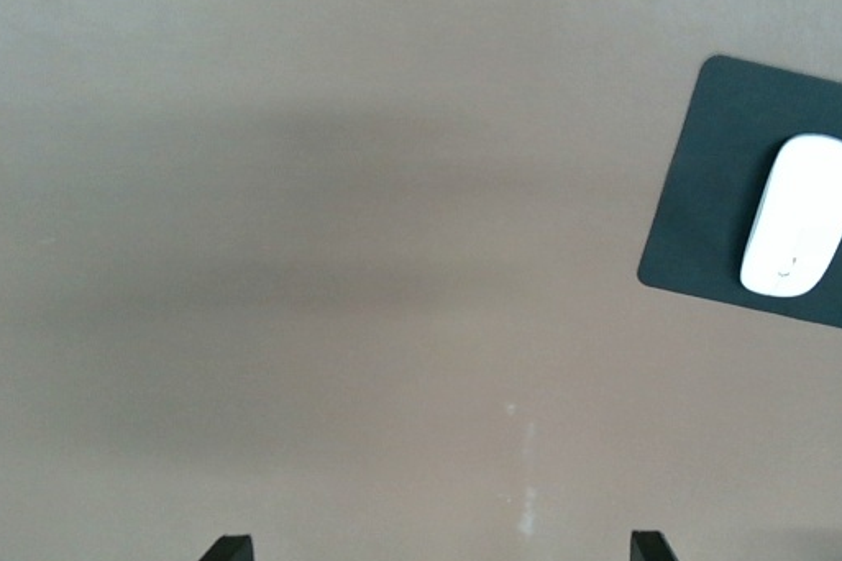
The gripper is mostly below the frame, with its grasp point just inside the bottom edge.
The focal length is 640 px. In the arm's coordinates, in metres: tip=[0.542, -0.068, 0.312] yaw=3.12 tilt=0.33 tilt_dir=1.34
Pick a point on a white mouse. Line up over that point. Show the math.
White mouse: pixel (803, 214)
Spot straight below the gripper: (500, 214)
Offset right in the image ≈ 0.201 m
Offset up in the image ≈ 0.005 m
Image right, in the arm's axes = (cos(yaw), sin(yaw)) = (cos(3.12), sin(3.12)) = (-1.000, 0.022)
Image up, in the arm's axes = (-sin(yaw), cos(yaw)) = (-0.022, -1.000)
Move = offset right · image right + offset up · image up = 0.201 · (-1.000, 0.022) + 0.005 · (-0.022, -1.000) = (-0.201, -0.001) m
Goal = tip + move = (0.542, -0.068) + (-0.201, -0.001) = (0.341, -0.069) m
Distance to move = √((-0.201)² + (-0.001)²) = 0.201 m
Already lined up (within 0.02 m)? 0.201 ≥ 0.02, so no
